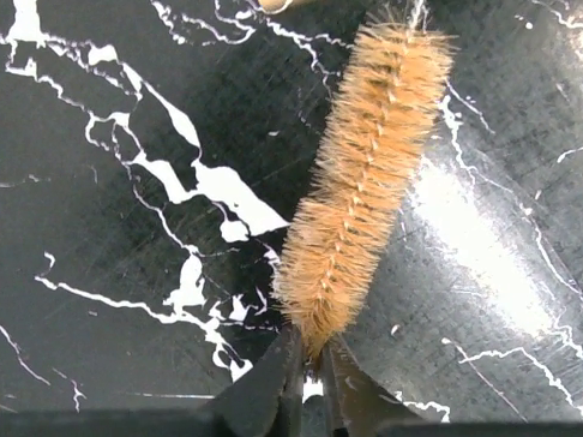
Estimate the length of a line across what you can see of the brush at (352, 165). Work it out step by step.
Actual span ≈ 2.8 cm
Opposite edges: (317, 153), (410, 185)
Span in pixels = √((410 − 317)² + (185 − 153)²) = 98 px
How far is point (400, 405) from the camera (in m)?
0.089
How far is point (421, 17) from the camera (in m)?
0.124
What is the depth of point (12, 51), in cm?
12.5
